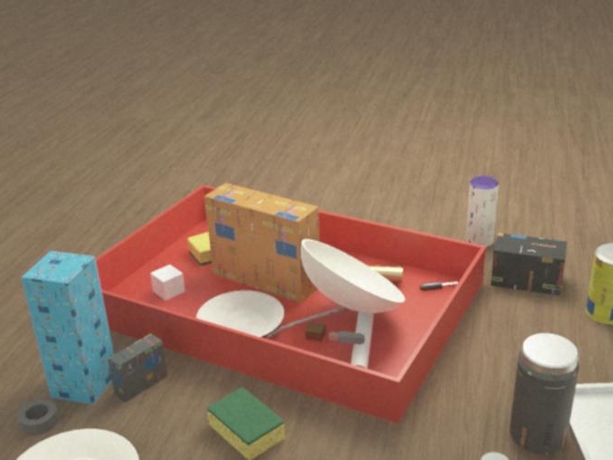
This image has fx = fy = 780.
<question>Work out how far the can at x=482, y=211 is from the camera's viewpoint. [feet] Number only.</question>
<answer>4.8</answer>
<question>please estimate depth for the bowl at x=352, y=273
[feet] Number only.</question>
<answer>4.4</answer>
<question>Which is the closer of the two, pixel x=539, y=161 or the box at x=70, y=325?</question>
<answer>box at x=70, y=325</answer>
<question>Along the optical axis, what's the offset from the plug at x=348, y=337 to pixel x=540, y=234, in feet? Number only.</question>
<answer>1.2</answer>
